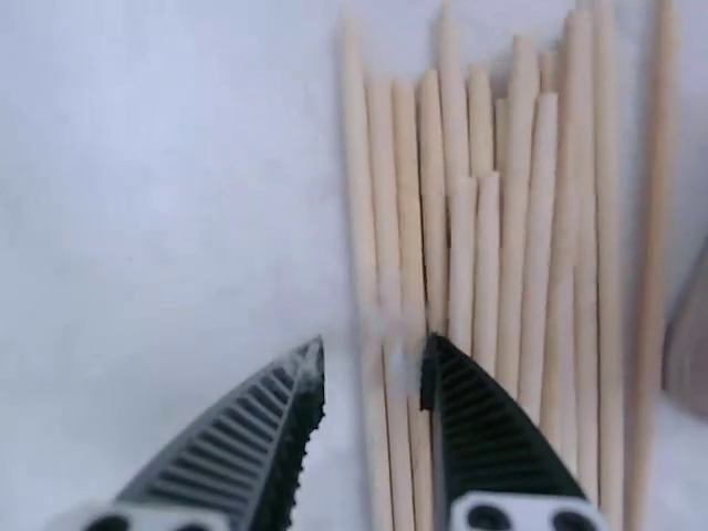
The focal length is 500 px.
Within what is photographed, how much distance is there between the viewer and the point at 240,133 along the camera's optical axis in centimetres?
12.2

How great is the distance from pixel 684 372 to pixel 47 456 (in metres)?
0.182

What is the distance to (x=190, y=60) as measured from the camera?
0.117 metres

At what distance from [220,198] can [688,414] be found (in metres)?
0.138

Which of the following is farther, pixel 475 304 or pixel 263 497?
pixel 475 304

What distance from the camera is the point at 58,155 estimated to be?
0.124 metres

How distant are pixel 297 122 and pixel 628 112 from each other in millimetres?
79

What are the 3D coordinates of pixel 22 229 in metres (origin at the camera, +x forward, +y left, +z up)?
(0.130, 0.083, 0.008)

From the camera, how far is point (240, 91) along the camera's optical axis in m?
0.119

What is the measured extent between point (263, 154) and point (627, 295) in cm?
10.2

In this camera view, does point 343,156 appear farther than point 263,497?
Yes

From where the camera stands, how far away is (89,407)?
0.478 feet

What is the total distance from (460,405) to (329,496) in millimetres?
70

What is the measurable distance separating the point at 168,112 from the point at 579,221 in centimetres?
10.3

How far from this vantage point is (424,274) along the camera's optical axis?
13.1 centimetres

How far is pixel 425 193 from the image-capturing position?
0.124 metres

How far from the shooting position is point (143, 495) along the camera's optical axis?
8.4 centimetres

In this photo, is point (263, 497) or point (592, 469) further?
point (592, 469)

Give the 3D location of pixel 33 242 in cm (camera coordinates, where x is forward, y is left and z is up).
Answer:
(13.1, 8.1, 0.5)

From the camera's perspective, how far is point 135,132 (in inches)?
4.81

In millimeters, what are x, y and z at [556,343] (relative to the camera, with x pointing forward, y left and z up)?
(131, -55, -22)
